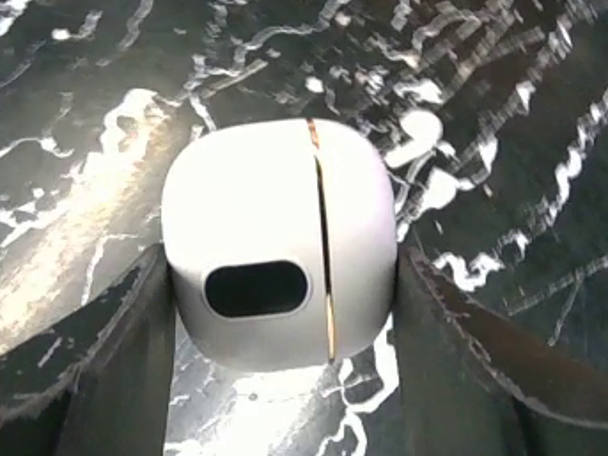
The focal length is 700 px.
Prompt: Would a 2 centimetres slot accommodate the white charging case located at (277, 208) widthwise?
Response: No.

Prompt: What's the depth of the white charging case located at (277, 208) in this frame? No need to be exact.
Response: About 5 inches from the camera.

